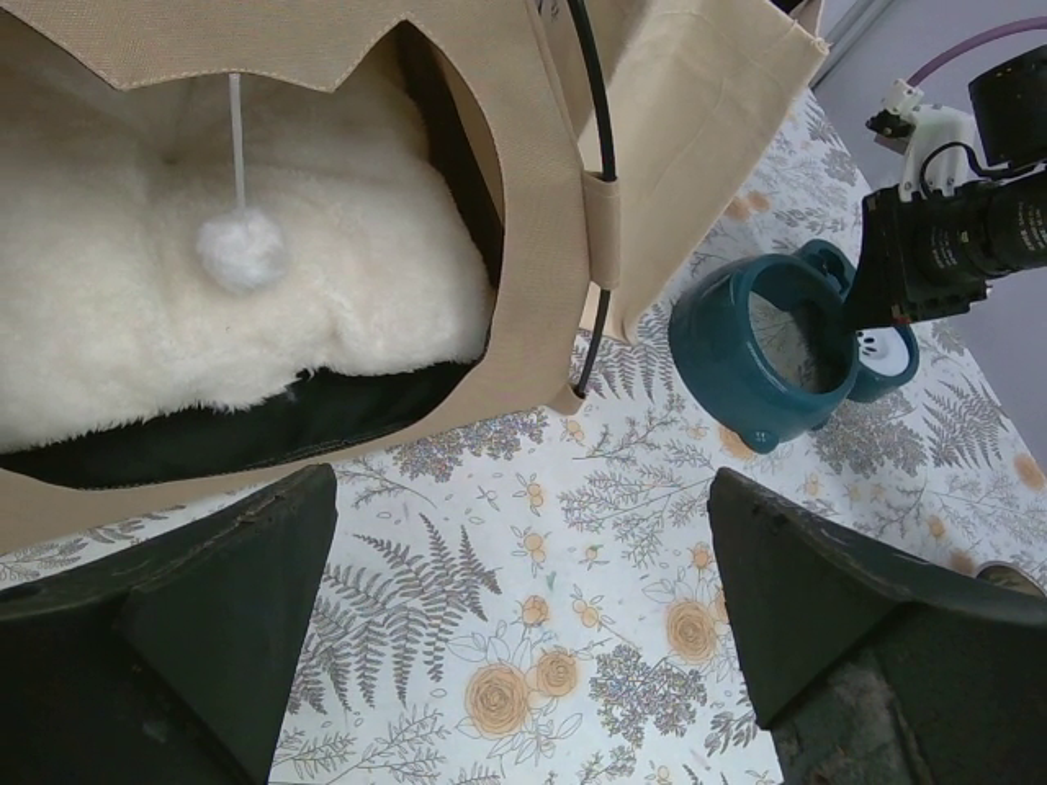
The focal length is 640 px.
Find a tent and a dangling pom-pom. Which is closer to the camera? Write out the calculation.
Tent: at (493, 69), depth ≈ 25.5 cm
Dangling pom-pom: at (241, 249), depth ≈ 28.8 cm
Comparison: 25.5 < 28.8
Answer: tent
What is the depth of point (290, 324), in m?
0.34
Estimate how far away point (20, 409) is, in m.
0.28
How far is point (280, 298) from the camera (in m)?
0.33
